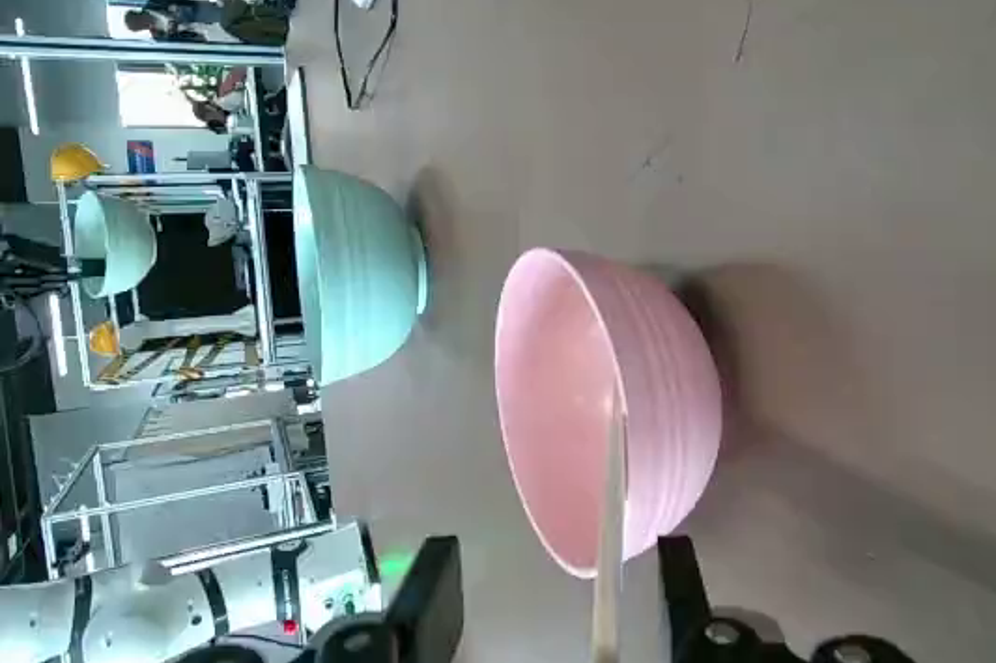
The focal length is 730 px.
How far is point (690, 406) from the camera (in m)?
0.23
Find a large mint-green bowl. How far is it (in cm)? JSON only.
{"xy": [359, 251], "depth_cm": 58.3}
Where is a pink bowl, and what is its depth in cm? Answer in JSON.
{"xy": [557, 348], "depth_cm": 31.4}
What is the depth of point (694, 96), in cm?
26.4
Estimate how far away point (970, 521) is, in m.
0.18
